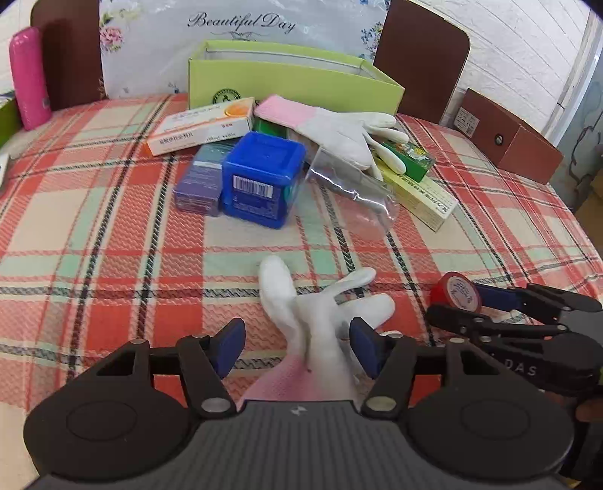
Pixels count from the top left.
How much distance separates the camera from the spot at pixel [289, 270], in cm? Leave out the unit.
20.5
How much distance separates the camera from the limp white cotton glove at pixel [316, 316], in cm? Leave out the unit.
15.7
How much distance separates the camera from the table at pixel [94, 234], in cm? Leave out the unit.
18.9
